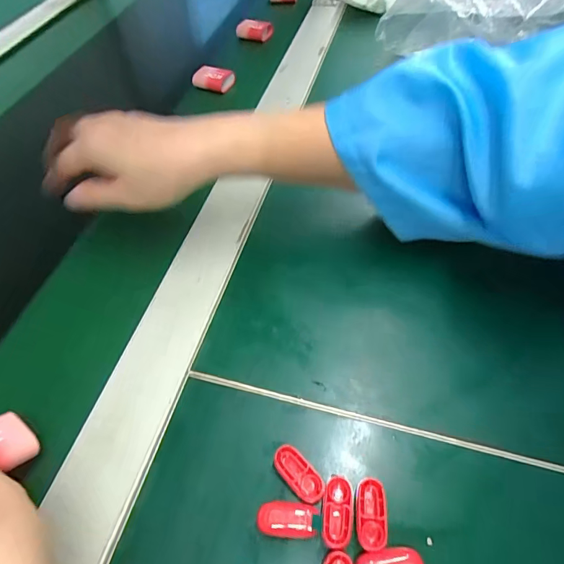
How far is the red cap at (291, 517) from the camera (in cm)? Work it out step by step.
Edges: (256, 516), (318, 523)
Actual size: about 3.4 cm
Size in pixels = sqrt((318 - 256)^2 + (523 - 516)^2) = 62 px
Focal length: about 400 px
Depth = focal length * actual size / size in pixels = 400 * 3.4 / 62 = 21.9 cm
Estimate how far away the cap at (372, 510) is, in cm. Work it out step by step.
Edges: (370, 477), (372, 551)
Actual size: about 4.1 cm
Size in pixels = sqrt((372 - 370)^2 + (551 - 477)^2) = 74 px
Depth = focal length * actual size / size in pixels = 400 * 4.1 / 74 = 22.2 cm
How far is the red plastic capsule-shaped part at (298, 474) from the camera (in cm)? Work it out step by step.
Edges: (277, 448), (320, 501)
Actual size: about 3.9 cm
Size in pixels = sqrt((320 - 277)^2 + (501 - 448)^2) = 68 px
Depth = focal length * actual size / size in pixels = 400 * 3.9 / 68 = 22.9 cm
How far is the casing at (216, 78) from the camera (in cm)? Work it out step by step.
Edges: (193, 74), (234, 84)
Actual size: about 5.1 cm
Size in pixels = sqrt((234 - 193)^2 + (84 - 74)^2) = 42 px
Depth = focal length * actual size / size in pixels = 400 * 5.1 / 42 = 48.6 cm
